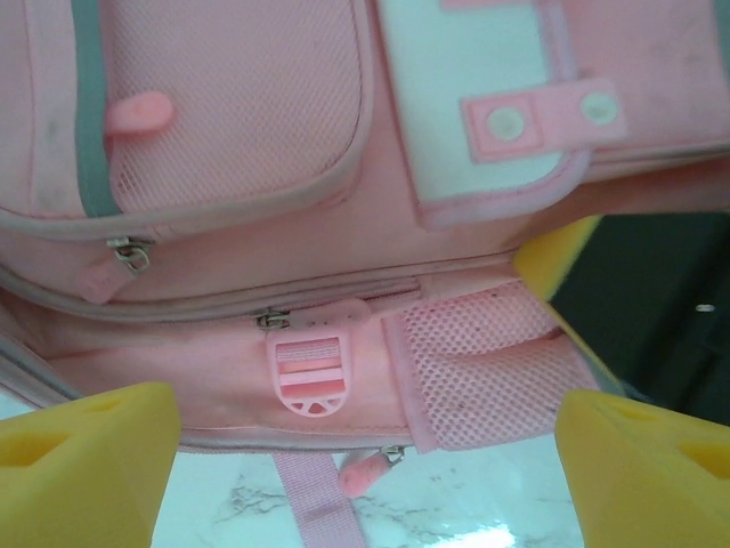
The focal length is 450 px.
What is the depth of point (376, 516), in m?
0.210
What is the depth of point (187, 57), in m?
0.141
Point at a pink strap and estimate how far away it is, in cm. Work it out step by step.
Position in the image: (323, 510)
Endpoints: (293, 510), (341, 493)
Apparent size = sqrt((341 - 293)^2 + (510 - 493)^2) = 51 px
Real size: about 2.4 cm
Depth = focal length * real size / apparent size = 450 * 2.4 / 51 = 21.2 cm
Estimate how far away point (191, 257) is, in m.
0.153
